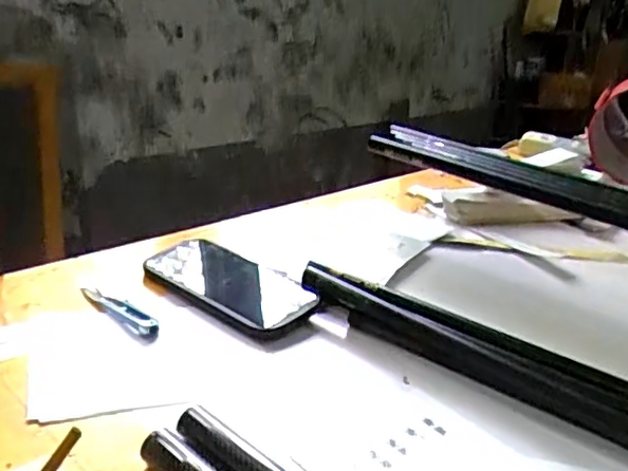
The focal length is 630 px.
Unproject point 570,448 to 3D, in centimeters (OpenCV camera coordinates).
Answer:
(17.5, 14.5, 43.2)

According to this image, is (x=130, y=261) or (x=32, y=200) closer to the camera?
(x=130, y=261)

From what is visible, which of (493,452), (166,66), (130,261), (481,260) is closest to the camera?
(493,452)

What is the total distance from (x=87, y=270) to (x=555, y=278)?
1.606 feet

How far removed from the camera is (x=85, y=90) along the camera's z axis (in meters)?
1.595

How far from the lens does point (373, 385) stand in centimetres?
47.3

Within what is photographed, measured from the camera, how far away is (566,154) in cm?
104.6

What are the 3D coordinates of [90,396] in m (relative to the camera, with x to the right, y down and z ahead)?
(-0.149, 0.107, 0.421)

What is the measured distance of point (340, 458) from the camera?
40.4 cm

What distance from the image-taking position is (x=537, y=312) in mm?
658

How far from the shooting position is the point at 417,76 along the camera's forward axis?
8.015 ft

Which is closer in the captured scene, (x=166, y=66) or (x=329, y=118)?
(x=166, y=66)

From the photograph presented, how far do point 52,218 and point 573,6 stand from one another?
218.0 cm

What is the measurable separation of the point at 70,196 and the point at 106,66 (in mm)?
351

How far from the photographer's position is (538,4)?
252.2cm

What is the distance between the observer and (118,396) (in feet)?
1.389

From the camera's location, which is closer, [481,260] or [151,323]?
[151,323]

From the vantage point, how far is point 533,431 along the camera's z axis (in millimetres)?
445

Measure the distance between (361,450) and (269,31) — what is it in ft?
5.583

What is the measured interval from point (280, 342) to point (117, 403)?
142mm

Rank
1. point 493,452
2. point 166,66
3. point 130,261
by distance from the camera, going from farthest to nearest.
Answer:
1. point 166,66
2. point 130,261
3. point 493,452

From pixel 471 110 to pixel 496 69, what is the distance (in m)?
0.194

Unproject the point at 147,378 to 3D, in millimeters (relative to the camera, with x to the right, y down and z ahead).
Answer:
(-117, 100, 444)
